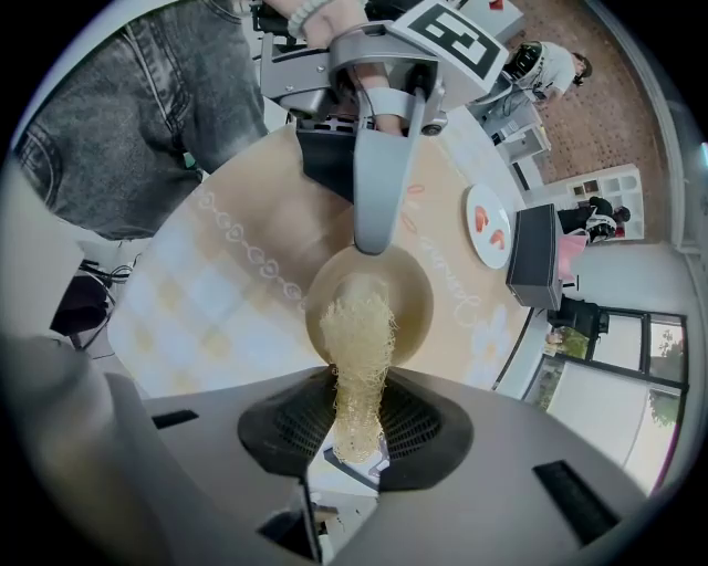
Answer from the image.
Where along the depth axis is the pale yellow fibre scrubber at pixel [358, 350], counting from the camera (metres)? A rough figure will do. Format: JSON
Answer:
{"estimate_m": 0.08}
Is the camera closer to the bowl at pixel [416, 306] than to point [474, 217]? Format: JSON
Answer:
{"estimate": true}
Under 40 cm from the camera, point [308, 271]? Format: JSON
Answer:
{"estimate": true}
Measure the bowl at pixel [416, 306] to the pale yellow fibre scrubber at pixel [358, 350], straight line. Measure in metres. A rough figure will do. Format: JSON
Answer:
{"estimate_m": 0.10}
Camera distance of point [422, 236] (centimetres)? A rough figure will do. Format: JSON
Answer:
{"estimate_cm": 21}
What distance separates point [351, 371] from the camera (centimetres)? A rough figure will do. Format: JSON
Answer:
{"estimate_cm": 8}
